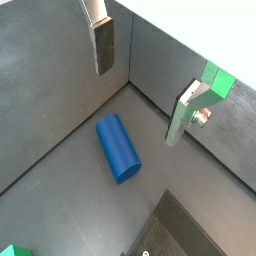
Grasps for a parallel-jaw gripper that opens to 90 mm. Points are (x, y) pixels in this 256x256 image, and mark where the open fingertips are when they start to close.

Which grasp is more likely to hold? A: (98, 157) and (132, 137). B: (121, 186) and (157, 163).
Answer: A

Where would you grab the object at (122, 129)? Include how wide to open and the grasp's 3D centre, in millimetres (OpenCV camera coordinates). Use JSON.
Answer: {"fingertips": [[100, 159], [133, 139]], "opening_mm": 74, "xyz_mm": [-16, 31, 316]}

